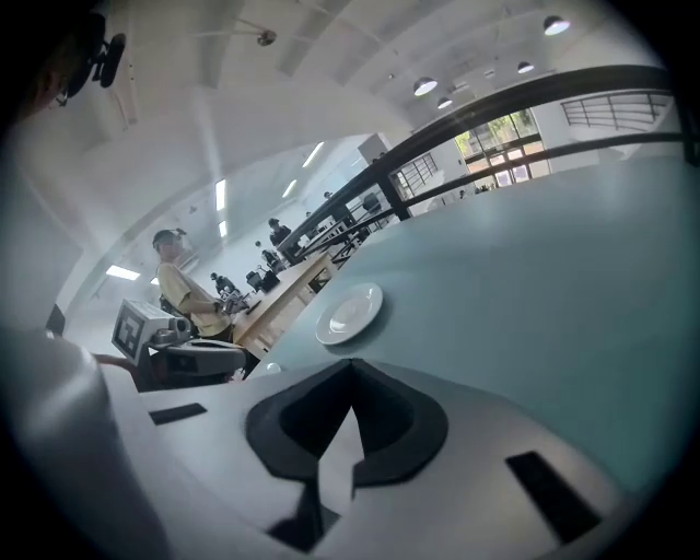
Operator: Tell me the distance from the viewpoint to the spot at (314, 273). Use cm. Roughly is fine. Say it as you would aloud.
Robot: one hundred seven centimetres
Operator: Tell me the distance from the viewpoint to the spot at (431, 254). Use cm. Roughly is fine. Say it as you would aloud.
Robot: thirty-one centimetres
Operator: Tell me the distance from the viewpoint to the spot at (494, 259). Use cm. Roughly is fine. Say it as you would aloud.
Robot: twenty centimetres
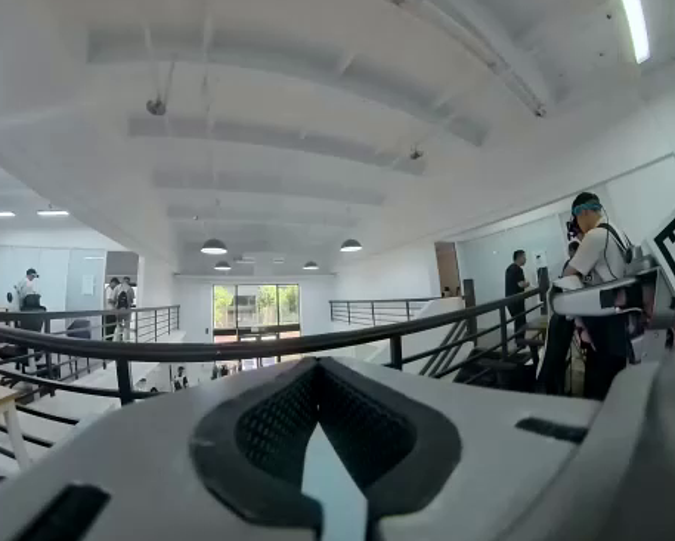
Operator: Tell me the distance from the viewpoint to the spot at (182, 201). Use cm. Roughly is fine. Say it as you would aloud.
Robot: four hundred twenty-six centimetres
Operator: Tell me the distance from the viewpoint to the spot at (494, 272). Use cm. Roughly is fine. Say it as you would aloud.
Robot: five hundred fourteen centimetres
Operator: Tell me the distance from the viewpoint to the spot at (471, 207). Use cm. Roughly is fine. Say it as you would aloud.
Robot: four hundred one centimetres
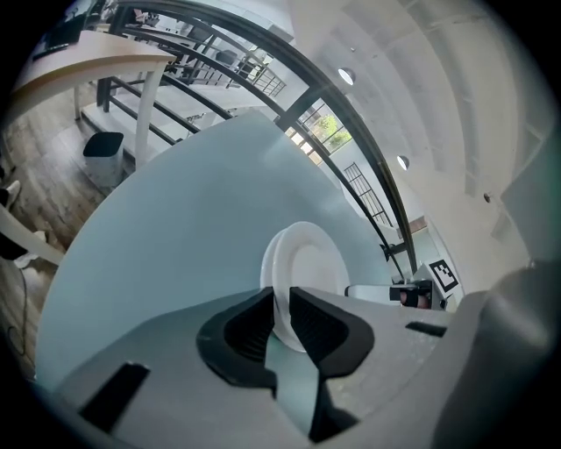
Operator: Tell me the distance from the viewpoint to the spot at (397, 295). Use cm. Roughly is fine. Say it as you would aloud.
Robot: thirteen centimetres
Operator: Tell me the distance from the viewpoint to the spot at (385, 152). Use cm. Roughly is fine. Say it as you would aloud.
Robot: five hundred centimetres
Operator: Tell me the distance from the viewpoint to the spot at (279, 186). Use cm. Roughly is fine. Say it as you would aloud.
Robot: twenty-two centimetres
